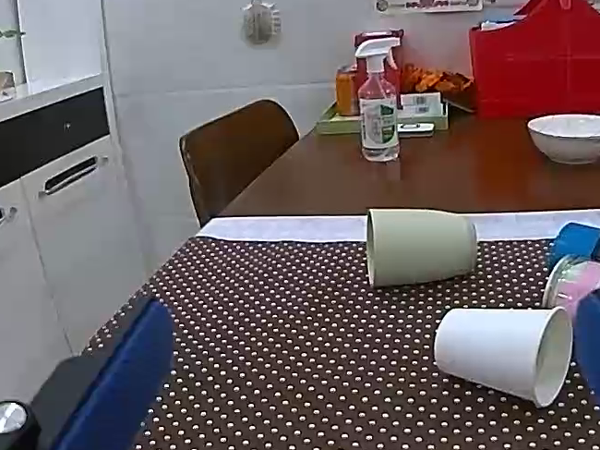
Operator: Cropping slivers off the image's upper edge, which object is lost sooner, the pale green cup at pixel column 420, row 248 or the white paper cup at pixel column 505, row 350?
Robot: the pale green cup
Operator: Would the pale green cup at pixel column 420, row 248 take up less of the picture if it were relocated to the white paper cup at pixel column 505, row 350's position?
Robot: no
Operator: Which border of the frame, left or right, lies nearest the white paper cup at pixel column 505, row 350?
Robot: right
